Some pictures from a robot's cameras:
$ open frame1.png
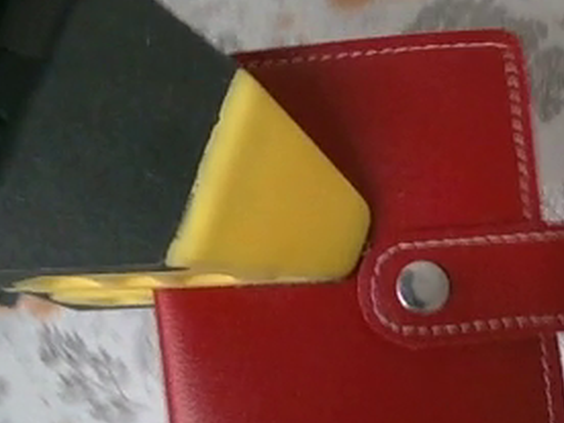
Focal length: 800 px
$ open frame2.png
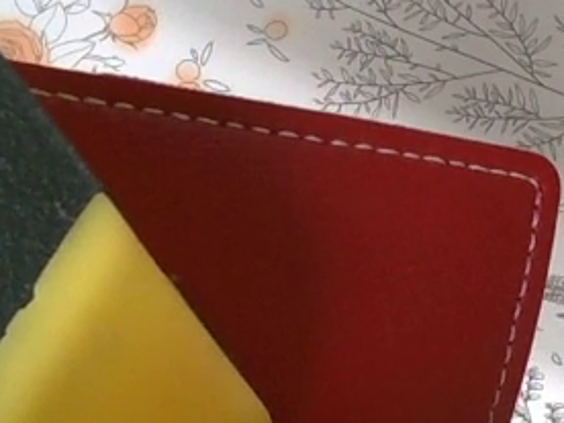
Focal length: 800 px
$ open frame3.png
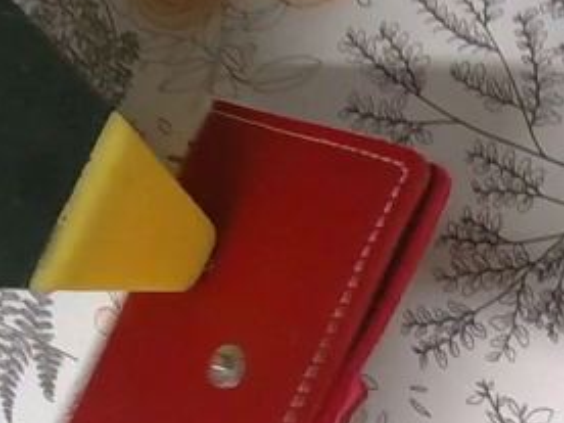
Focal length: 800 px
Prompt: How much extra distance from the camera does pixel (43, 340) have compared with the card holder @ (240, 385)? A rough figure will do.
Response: 0.09 metres.

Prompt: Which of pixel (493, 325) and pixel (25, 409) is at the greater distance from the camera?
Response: Pixel (25, 409).

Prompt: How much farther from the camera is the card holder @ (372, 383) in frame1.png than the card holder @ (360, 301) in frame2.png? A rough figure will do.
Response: 0.05 metres.

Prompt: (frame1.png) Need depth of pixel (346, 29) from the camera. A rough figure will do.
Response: 0.52 metres.

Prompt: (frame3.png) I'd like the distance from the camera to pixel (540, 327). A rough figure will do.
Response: 0.17 metres.

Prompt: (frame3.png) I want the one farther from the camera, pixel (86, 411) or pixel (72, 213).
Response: Pixel (86, 411).

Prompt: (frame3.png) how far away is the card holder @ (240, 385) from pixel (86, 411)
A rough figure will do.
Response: 0.05 metres.

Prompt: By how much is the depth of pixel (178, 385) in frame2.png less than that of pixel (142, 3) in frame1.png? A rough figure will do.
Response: 0.07 metres.

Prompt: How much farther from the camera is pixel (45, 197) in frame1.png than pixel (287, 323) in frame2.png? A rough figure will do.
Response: 0.03 metres.

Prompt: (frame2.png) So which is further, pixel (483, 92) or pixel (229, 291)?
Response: Pixel (483, 92).

